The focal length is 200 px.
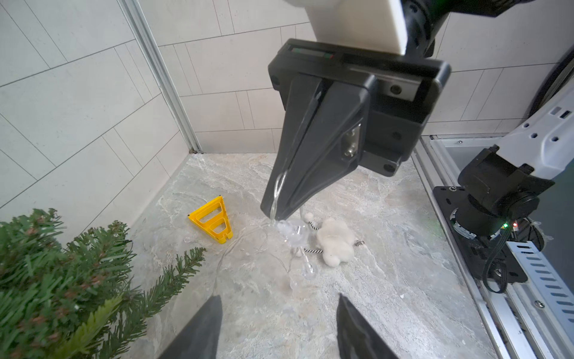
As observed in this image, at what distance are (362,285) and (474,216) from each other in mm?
228

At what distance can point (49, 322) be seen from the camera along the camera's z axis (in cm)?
11.1

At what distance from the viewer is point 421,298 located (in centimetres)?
32.6

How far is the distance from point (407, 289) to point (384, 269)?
0.043 meters

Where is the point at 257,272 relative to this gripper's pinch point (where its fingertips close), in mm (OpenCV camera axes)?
(-42, 104, 296)

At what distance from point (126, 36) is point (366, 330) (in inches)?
28.02

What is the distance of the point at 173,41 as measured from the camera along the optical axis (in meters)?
0.552

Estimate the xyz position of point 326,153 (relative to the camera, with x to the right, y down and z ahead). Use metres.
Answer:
(0.028, -0.018, 0.117)

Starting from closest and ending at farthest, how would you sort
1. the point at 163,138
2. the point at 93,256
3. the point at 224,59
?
the point at 93,256
the point at 224,59
the point at 163,138

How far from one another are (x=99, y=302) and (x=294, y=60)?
0.204 metres

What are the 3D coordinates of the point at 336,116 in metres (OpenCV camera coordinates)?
(0.032, -0.037, 0.112)

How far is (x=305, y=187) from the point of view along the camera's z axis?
13.0 centimetres

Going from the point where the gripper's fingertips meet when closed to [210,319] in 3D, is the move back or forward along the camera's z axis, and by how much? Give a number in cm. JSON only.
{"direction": "back", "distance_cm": 1.8}

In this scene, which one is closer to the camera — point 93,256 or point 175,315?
point 93,256

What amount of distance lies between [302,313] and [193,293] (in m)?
0.204

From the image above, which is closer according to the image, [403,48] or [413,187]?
[403,48]

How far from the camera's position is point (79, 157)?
42.1cm

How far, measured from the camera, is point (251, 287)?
0.371 meters

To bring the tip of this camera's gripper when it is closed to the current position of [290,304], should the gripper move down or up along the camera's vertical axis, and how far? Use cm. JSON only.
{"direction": "down", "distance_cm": 13.7}

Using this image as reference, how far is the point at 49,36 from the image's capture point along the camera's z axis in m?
0.365

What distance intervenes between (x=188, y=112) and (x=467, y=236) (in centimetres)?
80.2

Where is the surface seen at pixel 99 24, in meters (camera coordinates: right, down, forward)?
(-0.395, -0.337, 0.441)

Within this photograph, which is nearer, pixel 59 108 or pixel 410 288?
pixel 410 288

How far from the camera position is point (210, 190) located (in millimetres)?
568

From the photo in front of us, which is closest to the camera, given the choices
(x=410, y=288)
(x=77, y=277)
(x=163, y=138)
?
(x=77, y=277)

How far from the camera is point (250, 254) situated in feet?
1.371

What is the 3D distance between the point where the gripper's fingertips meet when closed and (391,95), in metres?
0.116
